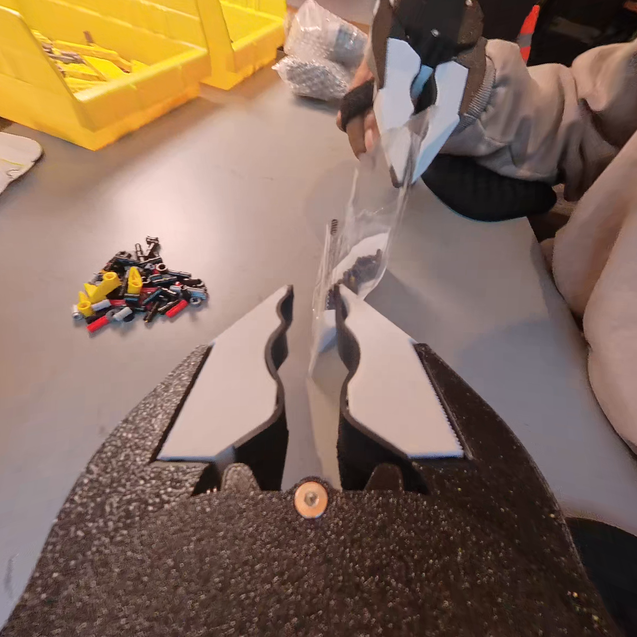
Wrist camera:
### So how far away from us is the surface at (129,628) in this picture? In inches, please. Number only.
1.5

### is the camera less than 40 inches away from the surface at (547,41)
No

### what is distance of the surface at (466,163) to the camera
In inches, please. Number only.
14.2

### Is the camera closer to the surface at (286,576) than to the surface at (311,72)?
Yes

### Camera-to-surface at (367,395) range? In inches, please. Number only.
3.1

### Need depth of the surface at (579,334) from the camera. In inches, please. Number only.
10.1

